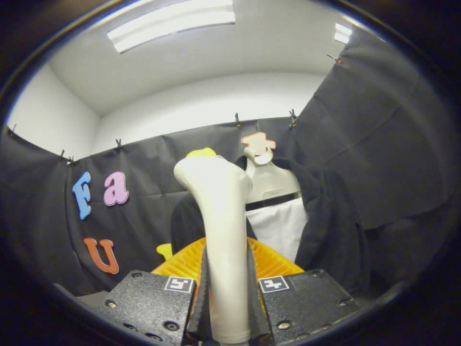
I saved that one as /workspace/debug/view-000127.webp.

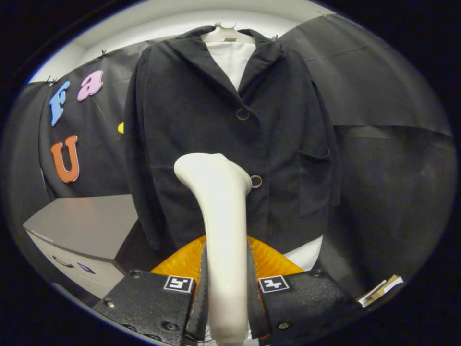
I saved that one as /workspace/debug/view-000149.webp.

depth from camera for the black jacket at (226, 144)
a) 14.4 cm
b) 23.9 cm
b
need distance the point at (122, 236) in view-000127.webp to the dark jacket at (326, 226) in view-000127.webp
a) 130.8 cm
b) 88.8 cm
b
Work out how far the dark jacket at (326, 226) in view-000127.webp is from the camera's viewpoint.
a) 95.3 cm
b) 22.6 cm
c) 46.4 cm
b
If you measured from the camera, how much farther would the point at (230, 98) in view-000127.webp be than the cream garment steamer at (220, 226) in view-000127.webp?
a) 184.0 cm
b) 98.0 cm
b
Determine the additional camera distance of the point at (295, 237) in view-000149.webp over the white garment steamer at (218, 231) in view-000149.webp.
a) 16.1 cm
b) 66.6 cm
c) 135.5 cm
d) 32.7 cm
a
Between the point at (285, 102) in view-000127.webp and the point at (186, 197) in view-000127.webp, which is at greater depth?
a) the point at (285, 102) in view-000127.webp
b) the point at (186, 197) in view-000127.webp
a
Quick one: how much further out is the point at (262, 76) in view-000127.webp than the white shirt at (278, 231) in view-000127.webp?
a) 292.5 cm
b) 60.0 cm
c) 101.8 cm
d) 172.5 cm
c
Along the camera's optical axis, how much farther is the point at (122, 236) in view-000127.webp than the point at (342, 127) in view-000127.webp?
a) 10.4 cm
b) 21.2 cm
a
